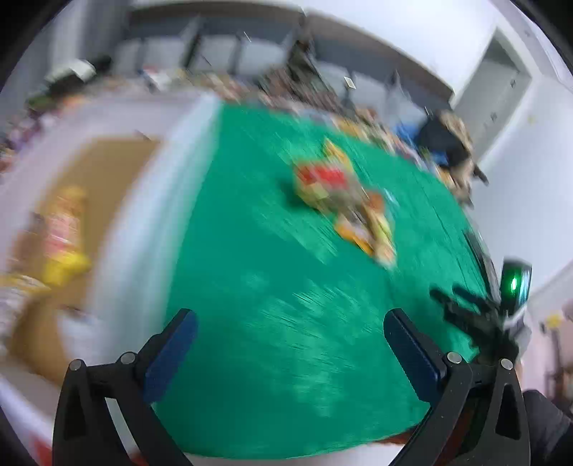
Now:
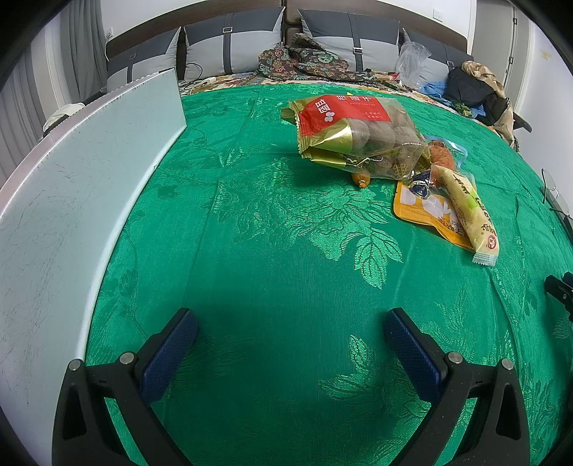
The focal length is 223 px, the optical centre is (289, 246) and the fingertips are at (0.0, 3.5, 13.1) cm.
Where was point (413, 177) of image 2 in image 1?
[351, 214]
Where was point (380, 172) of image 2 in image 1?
[333, 209]
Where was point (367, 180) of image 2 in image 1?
[325, 211]
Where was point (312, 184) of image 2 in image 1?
[295, 206]
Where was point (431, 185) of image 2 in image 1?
[361, 219]
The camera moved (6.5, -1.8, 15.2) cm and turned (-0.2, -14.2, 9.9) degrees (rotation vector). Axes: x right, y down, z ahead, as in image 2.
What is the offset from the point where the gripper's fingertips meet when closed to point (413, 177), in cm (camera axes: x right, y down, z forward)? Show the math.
Same point in image 1: (351, 214)
Lens distortion: too large to triangulate
Depth: about 17.7 cm
Right of the camera: about 11.6 cm
Down from the camera: about -6.5 cm
From the fingertips = (right, down, depth) - fingertips = (11.6, -6.5, 17.7) - (0.0, 3.5, 13.1) = (11.6, -10.0, 4.6) cm
Is that point where the fingertips would close? no
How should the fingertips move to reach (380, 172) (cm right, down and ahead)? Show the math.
Same point in image 1: (333, 209)
Lens distortion: too large to triangulate
Depth: about 16.1 cm
Right of the camera: about 7.4 cm
Down from the camera: about -5.9 cm
From the fingertips = (right, down, depth) - fingertips = (7.4, -5.9, 16.1) - (0.0, 3.5, 13.1) = (7.4, -9.4, 3.0) cm
Is that point where the fingertips would close? no
